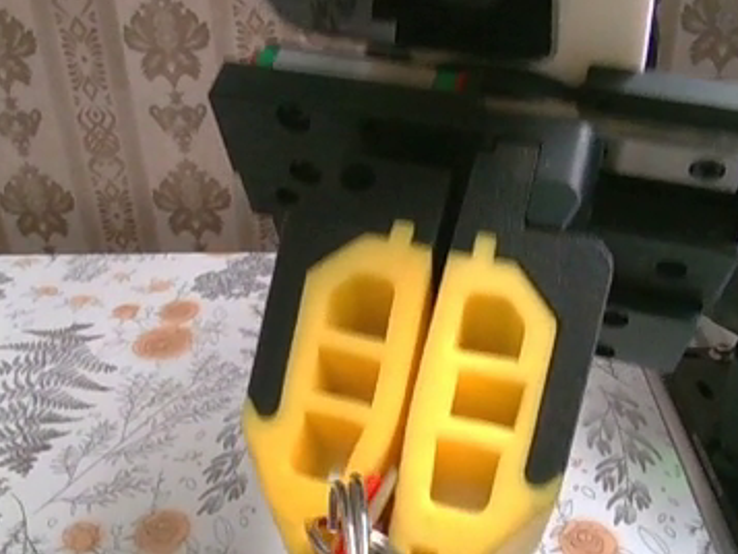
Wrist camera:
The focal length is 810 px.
Input: Depth of the surface at (46,15) from the viewer?
Output: 62.8 centimeters
Input: Which is nearer in depth, the surface at (577,476) or the surface at (412,482)?
Output: the surface at (412,482)
Input: Which one's nearer, the surface at (360,226) or the surface at (629,495)?
Output: the surface at (360,226)
Input: Which is nearer to us in this shot, the surface at (720,255) or the surface at (40,466)?
Output: the surface at (720,255)
Input: Tell me the distance between the surface at (40,466) and the surface at (46,15).
Output: 37.3 centimeters
